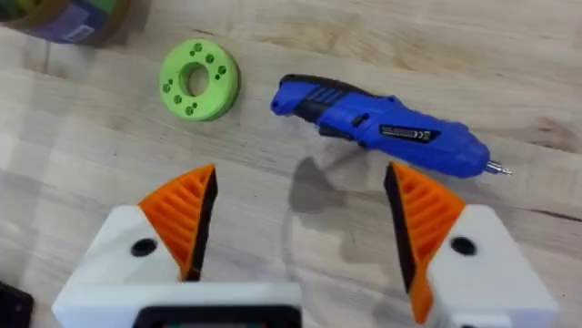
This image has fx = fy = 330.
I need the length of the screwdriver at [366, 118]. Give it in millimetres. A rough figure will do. Approx. 191 mm
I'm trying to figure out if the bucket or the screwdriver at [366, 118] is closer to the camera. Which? The screwdriver
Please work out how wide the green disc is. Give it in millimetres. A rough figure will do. Approx. 89 mm
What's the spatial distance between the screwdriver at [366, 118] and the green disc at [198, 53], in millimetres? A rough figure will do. Approx. 194 mm
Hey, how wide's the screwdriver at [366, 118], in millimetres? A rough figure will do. Approx. 46 mm
